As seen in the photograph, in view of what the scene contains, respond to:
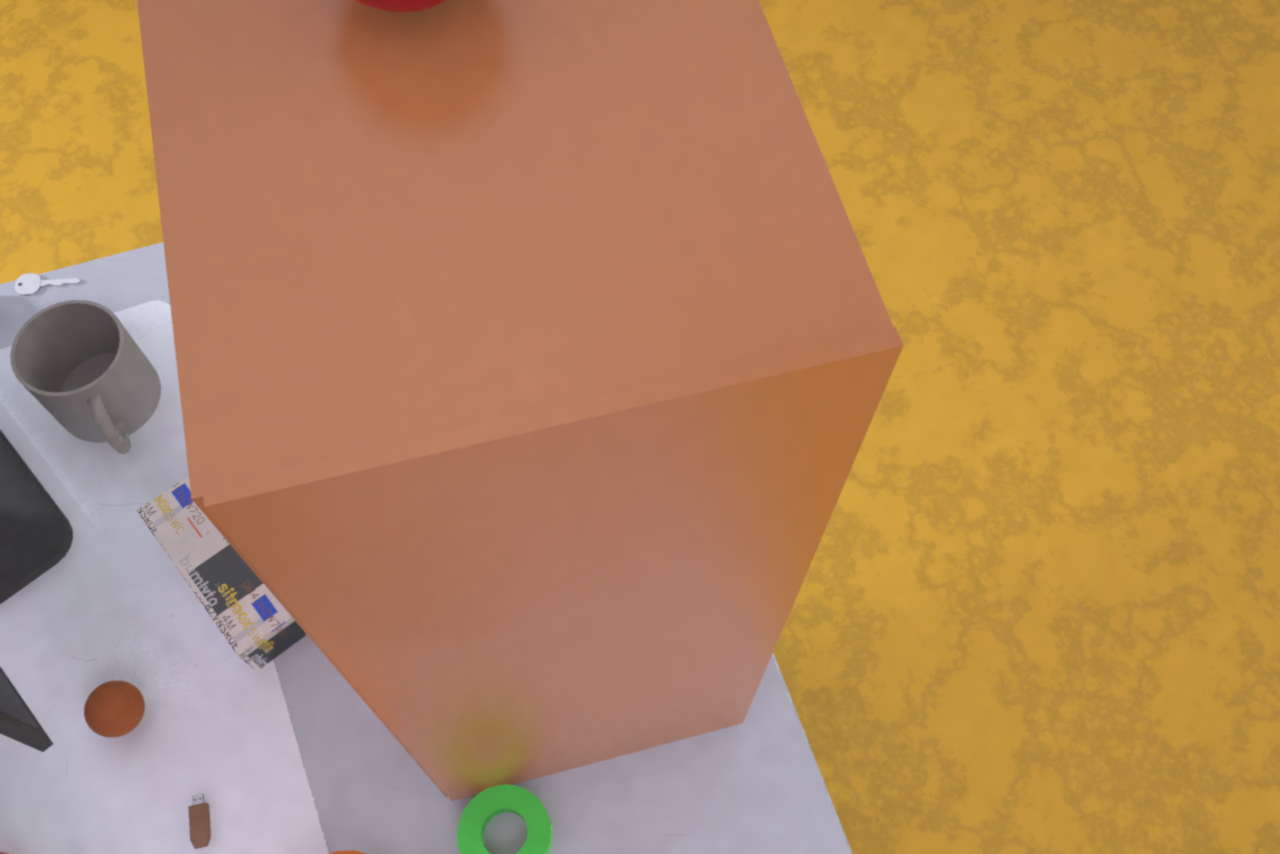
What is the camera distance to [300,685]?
87.6 cm

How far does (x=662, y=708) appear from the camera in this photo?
2.463ft

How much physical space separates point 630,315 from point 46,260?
66.01 inches

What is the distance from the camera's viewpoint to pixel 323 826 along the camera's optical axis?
2.733ft

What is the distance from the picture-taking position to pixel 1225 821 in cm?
145.0

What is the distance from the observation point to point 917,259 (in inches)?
70.97

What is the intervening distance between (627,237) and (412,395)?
87mm

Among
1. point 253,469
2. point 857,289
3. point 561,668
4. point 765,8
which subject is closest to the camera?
point 253,469

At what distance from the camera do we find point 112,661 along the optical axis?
880mm

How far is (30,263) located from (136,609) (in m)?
1.098

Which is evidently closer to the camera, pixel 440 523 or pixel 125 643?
pixel 440 523

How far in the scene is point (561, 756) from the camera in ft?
2.632

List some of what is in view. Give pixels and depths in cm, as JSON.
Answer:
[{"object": "mug", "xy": [76, 360], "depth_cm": 97.8}]

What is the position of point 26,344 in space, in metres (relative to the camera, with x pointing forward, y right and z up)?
(0.917, -0.473, 0.064)

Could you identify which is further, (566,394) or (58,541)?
(58,541)

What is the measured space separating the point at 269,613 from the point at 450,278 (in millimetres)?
542

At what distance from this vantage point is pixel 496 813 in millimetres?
831

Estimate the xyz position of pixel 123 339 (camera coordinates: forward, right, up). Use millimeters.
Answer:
(906, -394, 67)
